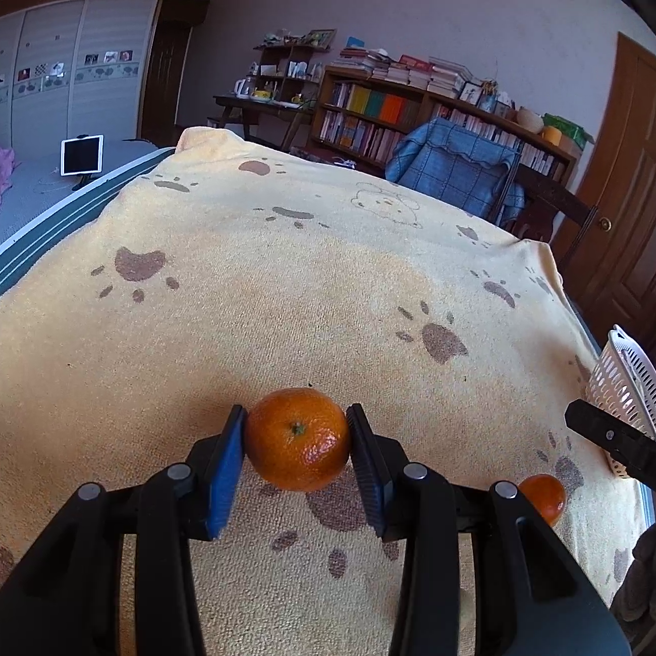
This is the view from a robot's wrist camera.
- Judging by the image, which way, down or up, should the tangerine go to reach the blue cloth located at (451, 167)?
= up
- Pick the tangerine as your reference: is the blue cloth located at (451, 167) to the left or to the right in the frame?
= right
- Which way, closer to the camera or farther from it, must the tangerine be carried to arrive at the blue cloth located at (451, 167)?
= farther
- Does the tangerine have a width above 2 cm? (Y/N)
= Y
